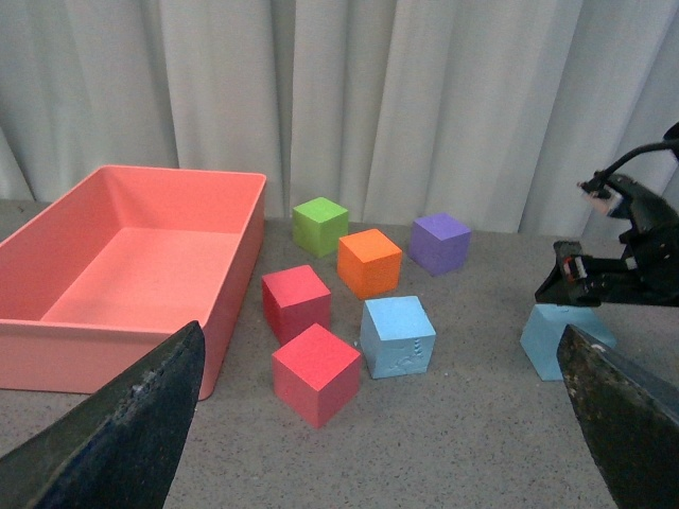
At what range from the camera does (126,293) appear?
21.04 inches

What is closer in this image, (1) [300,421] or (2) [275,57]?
(1) [300,421]

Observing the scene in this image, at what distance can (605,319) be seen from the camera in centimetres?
54.8

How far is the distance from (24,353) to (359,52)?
1.742 feet

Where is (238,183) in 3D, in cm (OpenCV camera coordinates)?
(-14.6, -11.2, 61.5)

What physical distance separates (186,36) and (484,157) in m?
0.463

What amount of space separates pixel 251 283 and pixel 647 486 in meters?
0.522

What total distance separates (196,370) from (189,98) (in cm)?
61.9

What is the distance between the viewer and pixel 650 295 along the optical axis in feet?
1.207

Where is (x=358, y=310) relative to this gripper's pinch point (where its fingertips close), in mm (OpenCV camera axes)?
(15, 41, 433)

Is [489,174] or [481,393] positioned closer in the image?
[481,393]

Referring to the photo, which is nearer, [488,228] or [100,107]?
[100,107]

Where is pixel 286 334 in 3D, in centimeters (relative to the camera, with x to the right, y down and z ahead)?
(-5.7, 8.1, 46.4)

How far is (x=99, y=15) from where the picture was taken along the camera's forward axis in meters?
0.555

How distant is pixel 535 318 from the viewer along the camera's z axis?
467 millimetres

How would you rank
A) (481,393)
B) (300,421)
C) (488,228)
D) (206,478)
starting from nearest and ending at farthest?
(206,478) → (300,421) → (481,393) → (488,228)

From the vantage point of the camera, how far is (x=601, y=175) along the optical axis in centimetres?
38.1

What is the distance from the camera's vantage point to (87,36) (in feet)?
1.848

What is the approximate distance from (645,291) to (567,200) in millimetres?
360

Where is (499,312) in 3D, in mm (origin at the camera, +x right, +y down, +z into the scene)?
(208, 67, 547)

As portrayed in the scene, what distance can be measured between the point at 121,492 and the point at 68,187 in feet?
2.621

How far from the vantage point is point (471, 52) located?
57.7cm

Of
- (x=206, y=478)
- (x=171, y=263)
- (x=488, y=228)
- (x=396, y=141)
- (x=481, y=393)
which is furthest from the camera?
(x=488, y=228)

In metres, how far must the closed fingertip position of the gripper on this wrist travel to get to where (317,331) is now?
0.317

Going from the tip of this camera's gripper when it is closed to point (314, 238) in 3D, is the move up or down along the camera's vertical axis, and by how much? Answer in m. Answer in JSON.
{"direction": "up", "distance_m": 0.054}

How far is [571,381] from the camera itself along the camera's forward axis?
95mm

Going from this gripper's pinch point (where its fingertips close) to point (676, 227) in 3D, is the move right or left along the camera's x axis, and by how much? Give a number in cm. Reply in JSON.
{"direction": "right", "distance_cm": 25.8}
